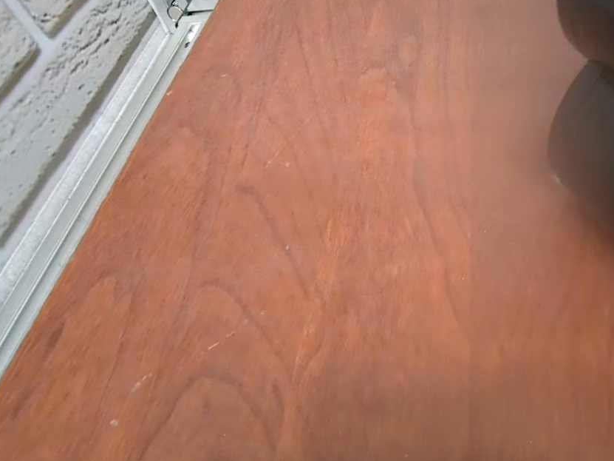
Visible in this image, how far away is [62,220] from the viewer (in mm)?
325

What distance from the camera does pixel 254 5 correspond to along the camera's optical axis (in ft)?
1.243

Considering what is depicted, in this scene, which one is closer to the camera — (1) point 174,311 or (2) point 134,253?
(1) point 174,311

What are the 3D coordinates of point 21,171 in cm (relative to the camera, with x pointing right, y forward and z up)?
(-16.5, 36.3, 3.5)

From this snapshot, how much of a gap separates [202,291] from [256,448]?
2.92 inches

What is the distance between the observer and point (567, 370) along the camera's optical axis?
15.6 centimetres

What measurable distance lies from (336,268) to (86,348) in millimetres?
108

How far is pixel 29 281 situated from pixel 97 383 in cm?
9.9

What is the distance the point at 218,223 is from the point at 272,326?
6.7 cm

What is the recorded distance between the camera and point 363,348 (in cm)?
19.1

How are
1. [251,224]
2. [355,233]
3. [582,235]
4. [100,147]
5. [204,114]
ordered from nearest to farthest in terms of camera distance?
[582,235]
[355,233]
[251,224]
[204,114]
[100,147]

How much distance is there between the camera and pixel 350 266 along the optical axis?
0.216 metres

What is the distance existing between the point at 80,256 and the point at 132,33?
214 millimetres

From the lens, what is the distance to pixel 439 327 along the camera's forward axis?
7.22 inches

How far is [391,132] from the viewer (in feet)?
0.841

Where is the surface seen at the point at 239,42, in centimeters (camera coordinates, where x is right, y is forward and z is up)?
(-4.1, 35.8, 11.9)

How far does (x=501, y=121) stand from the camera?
0.767 ft

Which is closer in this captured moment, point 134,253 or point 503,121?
point 503,121

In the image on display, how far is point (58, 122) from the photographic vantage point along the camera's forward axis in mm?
386

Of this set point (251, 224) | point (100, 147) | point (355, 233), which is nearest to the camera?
point (355, 233)

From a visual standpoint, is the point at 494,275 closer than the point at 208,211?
Yes

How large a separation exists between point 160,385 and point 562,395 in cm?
15.1

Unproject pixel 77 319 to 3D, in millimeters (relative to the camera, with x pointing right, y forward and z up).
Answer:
(-94, 255, -36)
